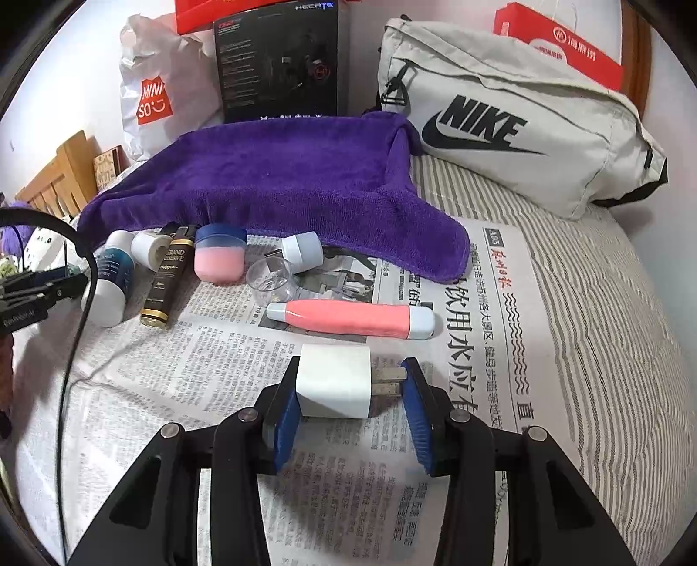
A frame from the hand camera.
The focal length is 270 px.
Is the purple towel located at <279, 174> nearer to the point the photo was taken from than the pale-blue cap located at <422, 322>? No
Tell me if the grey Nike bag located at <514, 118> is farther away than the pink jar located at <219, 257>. Yes
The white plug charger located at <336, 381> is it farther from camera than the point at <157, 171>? No
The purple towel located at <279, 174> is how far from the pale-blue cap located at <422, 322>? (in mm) 210 mm
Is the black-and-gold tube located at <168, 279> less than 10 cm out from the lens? No
